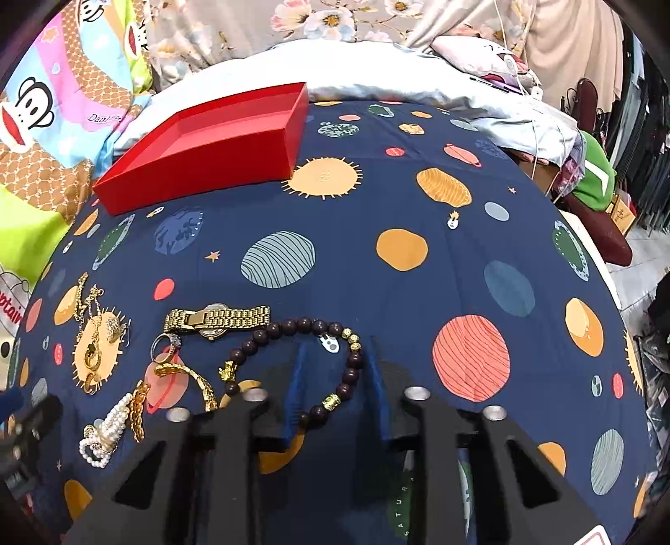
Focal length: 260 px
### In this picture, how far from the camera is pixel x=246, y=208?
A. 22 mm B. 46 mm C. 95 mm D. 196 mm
D

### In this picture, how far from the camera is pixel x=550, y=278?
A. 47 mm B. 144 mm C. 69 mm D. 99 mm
B

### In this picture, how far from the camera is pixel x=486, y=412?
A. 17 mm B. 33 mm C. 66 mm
C

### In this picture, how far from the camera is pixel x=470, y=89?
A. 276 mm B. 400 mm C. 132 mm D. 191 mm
B

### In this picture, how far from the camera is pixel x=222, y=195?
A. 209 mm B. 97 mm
A

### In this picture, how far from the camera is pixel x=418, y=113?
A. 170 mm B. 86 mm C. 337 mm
C

